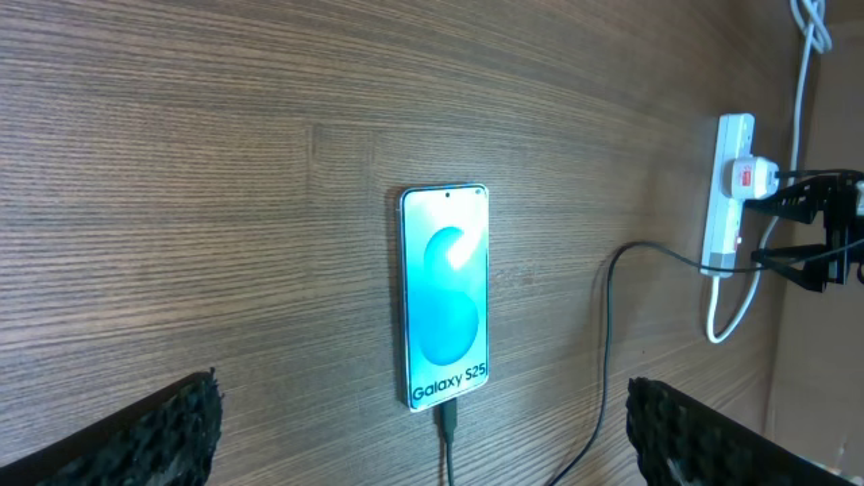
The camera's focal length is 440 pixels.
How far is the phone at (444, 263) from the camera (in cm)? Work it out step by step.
Actual size ≈ 14.4 cm
Edge pixels: (442, 186), (450, 396)
Size in pixels = sqrt((450 - 442)^2 + (396 - 186)^2) = 210 px
Depth = focal length * actual size / size in pixels = 440 * 14.4 / 210 = 30.2 cm
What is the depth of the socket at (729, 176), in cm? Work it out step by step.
Actual size ≈ 18.9 cm
Edge pixels: (717, 267), (738, 114)
Size in pixels = sqrt((738 - 717)^2 + (267 - 114)^2) = 154 px
Depth = focal length * actual size / size in pixels = 440 * 18.9 / 154 = 54.0 cm
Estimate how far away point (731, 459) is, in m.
0.07
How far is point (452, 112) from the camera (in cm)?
28.3
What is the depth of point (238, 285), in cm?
21.6
